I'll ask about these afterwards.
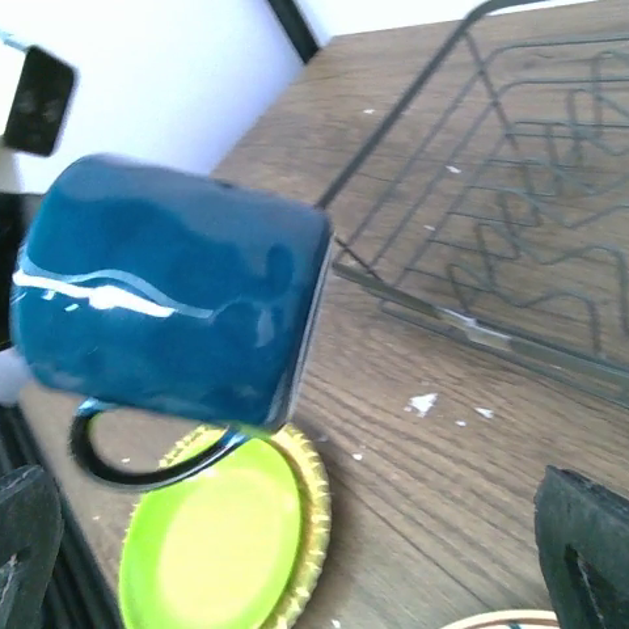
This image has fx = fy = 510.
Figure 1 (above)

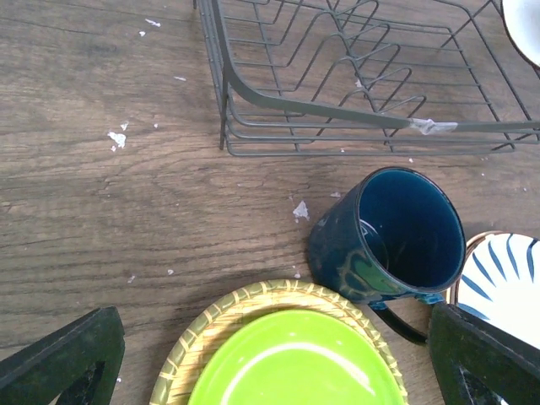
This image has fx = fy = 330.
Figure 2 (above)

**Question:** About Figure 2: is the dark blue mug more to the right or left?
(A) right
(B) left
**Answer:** A

